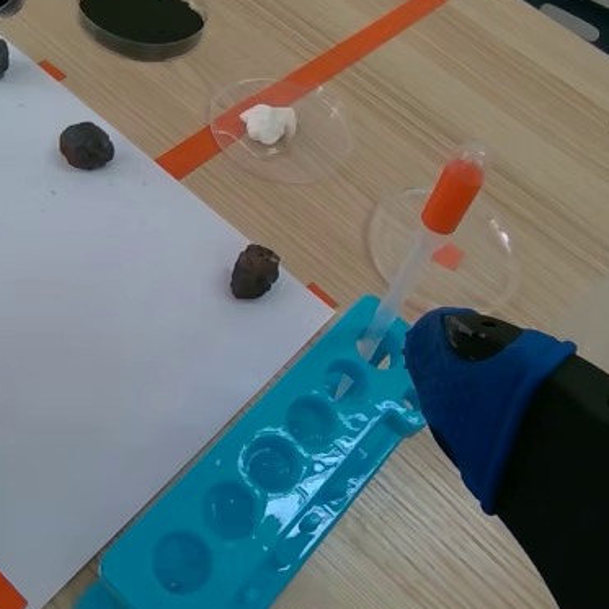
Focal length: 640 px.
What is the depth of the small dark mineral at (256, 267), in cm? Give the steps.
Physical size ~ 2.8 cm
Edges: (249, 300), (262, 246)
Size in pixels = sqrt((262 - 249)**2 + (300 - 246)**2) = 56 px
Depth = focal length * physical size / size in pixels = 640 * 2.8 / 56 = 32.0 cm
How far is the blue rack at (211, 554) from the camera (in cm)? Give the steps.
Physical size ~ 4.8 cm
Edges: (206, 454), (316, 545)
Size in pixels = sqrt((316 - 206)**2 + (545 - 454)**2) = 143 px
Depth = focal length * physical size / size in pixels = 640 * 4.8 / 143 = 21.5 cm
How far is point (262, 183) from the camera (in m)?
0.38
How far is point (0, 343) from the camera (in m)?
0.30
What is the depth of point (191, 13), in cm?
44.6
